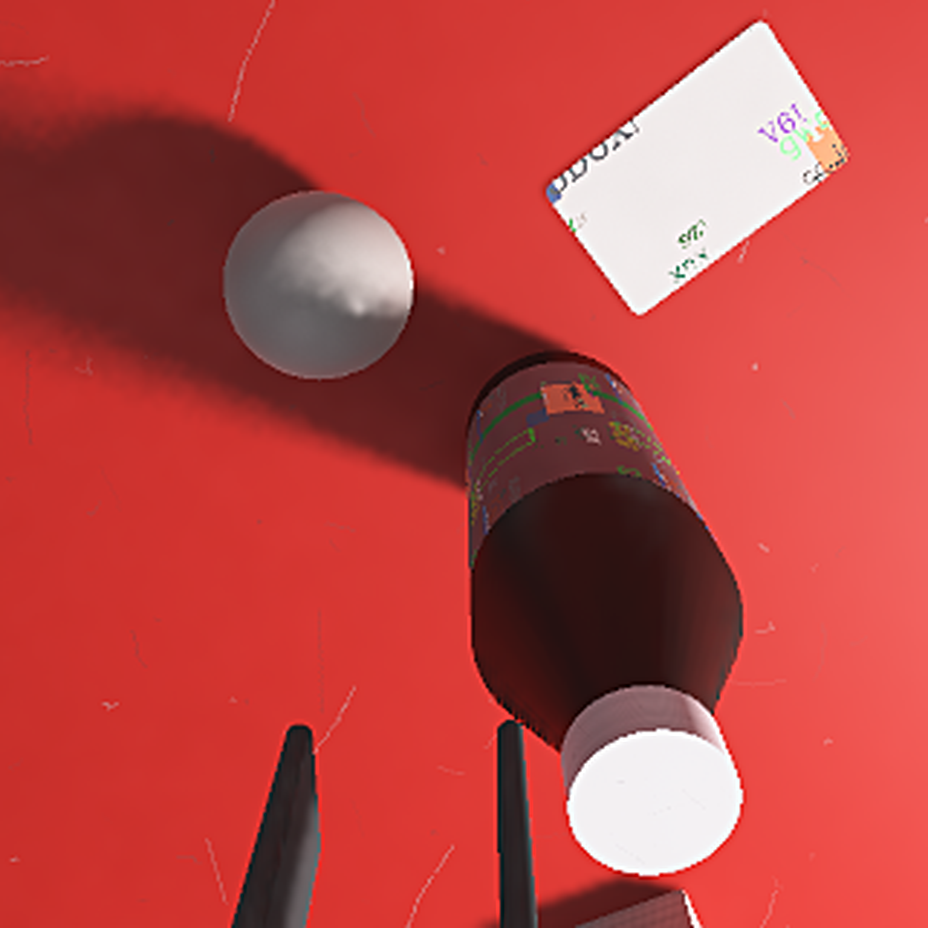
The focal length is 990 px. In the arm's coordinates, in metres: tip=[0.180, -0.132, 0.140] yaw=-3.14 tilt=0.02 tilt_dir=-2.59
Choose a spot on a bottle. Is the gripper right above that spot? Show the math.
Bottle: at (602, 608)
Spot straight below the gripper: (438, 361)
Offset right in the picture ≈ 0.035 m
Offset up in the picture ≈ -0.009 m
Picture right, in the arm's axes = (cos(yaw), sin(yaw)) = (cos(-3.14), sin(-3.14)) = (-1.000, -0.002)
Picture up, in the arm's axes = (-sin(yaw), cos(yaw)) = (0.002, -1.000)
Move = offset right × picture right + offset up × picture up = 0.035 × (-1.000, -0.002) + (-0.009) × (0.002, -1.000) = (-0.035, 0.009) m
New position = tip + move = (0.180, -0.132) + (-0.035, 0.009) = (0.145, -0.123) m
Distance to move = √((-0.035)² + 0.009²) = 0.036 m
Lined up (within 0.02 m)? 0.036 ≥ 0.02, so no
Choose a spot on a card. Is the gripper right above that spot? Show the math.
Card: at (698, 169)
Spot straight below the gripper: (438, 361)
Offset right in the picture ≈ 0.085 m
Offset up in the picture ≈ 0.064 m
Picture right, in the arm's axes = (cos(yaw), sin(yaw)) = (cos(-3.14), sin(-3.14)) = (-1.000, -0.002)
Picture up, in the arm's axes = (-sin(yaw), cos(yaw)) = (0.002, -1.000)
Move = offset right × picture right + offset up × picture up = 0.085 × (-1.000, -0.002) + 0.064 × (0.002, -1.000) = (-0.085, -0.064) m
New position = tip + move = (0.180, -0.132) + (-0.085, -0.064) = (0.095, -0.196) m
Distance to move = √((-0.085)² + (-0.064)²) = 0.106 m
Lined up (within 0.02 m)? 0.106 ≥ 0.02, so no
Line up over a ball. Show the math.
Ball: at (319, 284)
Spot straight below the gripper: (438, 361)
Offset right in the picture ≈ -0.031 m
Offset up in the picture ≈ 0.038 m
Picture right, in the arm's axes = (cos(yaw), sin(yaw)) = (cos(-3.14), sin(-3.14)) = (-1.000, -0.002)
Picture up, in the arm's axes = (-sin(yaw), cos(yaw)) = (0.002, -1.000)
Move = offset right × picture right + offset up × picture up = -0.031 × (-1.000, -0.002) + 0.038 × (0.002, -1.000) = (0.031, -0.038) m
New position = tip + move = (0.180, -0.132) + (0.031, -0.038) = (0.211, -0.170) m
Distance to move = √(0.031² + (-0.038)²) = 0.049 m
Lined up before moving (within 0.02 m)? 0.049 ≥ 0.02, so no
